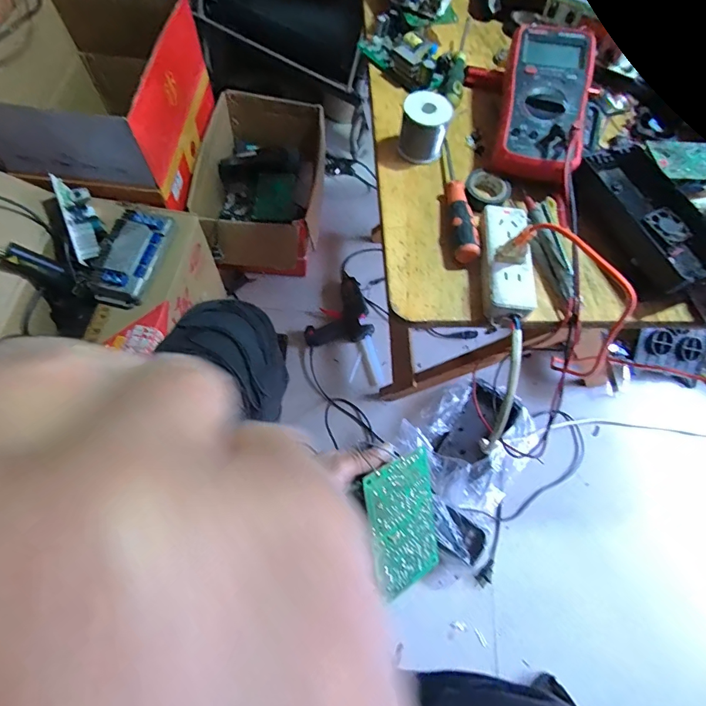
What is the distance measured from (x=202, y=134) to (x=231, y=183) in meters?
0.134

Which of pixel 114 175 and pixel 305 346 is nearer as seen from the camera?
pixel 114 175

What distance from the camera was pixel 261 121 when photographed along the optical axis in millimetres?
1048

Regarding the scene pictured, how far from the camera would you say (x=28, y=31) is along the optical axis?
719mm

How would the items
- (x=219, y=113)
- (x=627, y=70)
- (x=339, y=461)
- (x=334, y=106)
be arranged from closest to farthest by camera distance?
(x=339, y=461)
(x=627, y=70)
(x=219, y=113)
(x=334, y=106)

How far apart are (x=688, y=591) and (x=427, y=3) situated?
3.682 feet

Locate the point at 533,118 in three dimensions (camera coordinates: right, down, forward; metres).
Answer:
(0.193, -0.252, 0.452)

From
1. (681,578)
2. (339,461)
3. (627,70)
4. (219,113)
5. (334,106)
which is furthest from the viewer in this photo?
(334,106)

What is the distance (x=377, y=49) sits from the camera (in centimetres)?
56.0

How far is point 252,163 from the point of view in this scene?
1.025 m

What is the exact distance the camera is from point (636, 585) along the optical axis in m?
0.830

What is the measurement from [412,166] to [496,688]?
57.6cm

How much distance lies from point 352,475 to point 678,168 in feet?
1.573

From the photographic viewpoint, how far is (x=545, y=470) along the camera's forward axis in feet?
2.940

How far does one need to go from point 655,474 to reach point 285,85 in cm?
133.0

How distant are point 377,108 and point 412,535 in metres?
0.498

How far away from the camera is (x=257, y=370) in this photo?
445 millimetres

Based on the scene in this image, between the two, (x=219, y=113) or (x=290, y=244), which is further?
(x=219, y=113)

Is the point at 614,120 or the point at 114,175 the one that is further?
the point at 114,175

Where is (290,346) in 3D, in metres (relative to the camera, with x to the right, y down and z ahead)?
(-0.142, -0.014, 0.958)

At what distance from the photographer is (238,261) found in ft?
3.034

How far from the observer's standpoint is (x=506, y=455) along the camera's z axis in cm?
82.9

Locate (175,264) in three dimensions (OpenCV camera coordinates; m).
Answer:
(-0.298, -0.149, 0.710)
